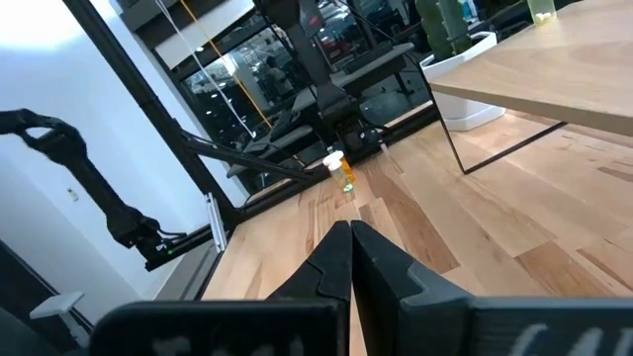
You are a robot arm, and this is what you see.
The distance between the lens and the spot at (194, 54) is 3.59 meters.
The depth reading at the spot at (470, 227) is 0.37 meters.
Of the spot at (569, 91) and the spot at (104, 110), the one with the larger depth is the spot at (104, 110).
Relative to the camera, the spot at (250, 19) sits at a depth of 3.54 meters.
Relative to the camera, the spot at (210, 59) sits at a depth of 3.63 meters.
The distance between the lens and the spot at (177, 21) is 3.47 meters.
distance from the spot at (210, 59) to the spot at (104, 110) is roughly 1.36 meters
